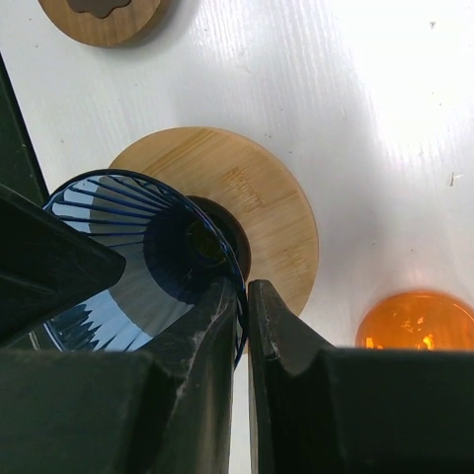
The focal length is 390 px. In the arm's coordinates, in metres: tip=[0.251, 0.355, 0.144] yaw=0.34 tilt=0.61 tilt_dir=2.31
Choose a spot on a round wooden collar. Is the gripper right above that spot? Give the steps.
Round wooden collar: pixel (215, 165)
Going straight down, the gripper lands at: (264, 250)
Offset right in the picture ≈ -0.023 m
Offset up in the picture ≈ 0.039 m
Picture right, in the arm's axes = (cos(yaw), sin(yaw)) = (cos(0.34), sin(0.34)) = (0.943, 0.333)
Picture up, in the arm's axes = (-sin(yaw), cos(yaw)) = (-0.333, 0.943)
Move = offset right · picture right + offset up · picture up = -0.023 · (0.943, 0.333) + 0.039 · (-0.333, 0.943) = (-0.035, 0.029) m
Target = tip + move = (0.251, 0.355) + (-0.035, 0.029) = (0.216, 0.384) m
Length of the move = √((-0.035)² + 0.029²) = 0.045 m
Lined up (within 0.02 m)? 0.045 ≥ 0.02, so no
